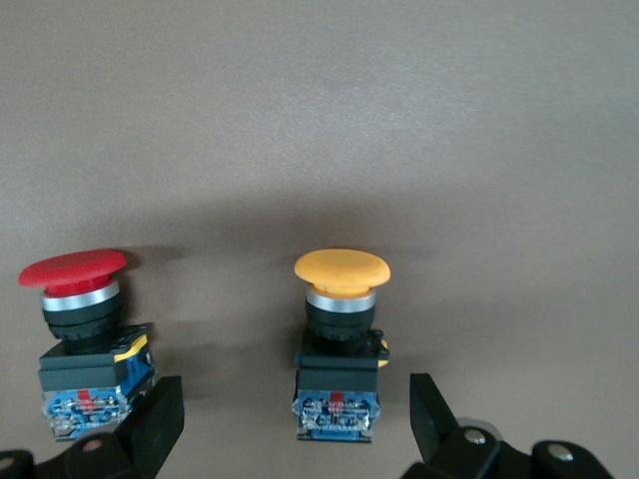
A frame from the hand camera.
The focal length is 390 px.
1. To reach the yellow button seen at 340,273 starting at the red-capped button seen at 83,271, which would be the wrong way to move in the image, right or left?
Left
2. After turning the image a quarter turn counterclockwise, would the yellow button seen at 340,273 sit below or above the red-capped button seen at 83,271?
Above
